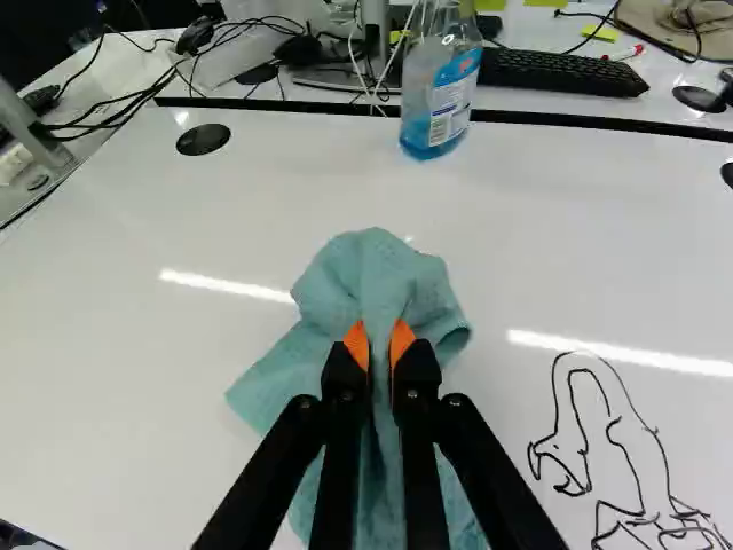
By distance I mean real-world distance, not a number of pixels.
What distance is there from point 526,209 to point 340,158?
268mm

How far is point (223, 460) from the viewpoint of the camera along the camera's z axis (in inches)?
8.56

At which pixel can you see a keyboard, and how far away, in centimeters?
(561, 71), 45.0 centimeters

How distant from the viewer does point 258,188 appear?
383 millimetres

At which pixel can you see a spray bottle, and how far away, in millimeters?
(441, 97), 334 millimeters

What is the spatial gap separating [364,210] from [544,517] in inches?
12.88

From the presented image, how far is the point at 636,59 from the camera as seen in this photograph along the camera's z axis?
53.2cm

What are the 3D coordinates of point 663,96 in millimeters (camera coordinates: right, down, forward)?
(503, -331, 458)

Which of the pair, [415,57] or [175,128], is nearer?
[415,57]

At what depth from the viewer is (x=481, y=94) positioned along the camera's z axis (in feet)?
1.573

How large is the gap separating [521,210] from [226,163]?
0.429 meters

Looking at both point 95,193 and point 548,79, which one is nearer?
point 95,193

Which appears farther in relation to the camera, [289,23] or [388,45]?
[289,23]

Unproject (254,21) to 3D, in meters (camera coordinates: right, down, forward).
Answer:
(-0.248, -0.533, 0.538)

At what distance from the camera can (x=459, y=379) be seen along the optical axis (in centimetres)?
24.2

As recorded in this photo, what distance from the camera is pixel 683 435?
21.1 cm

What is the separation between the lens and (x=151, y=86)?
0.562 metres

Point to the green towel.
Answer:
(372, 269)

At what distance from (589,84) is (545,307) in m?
0.440

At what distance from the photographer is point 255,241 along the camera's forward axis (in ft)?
1.095
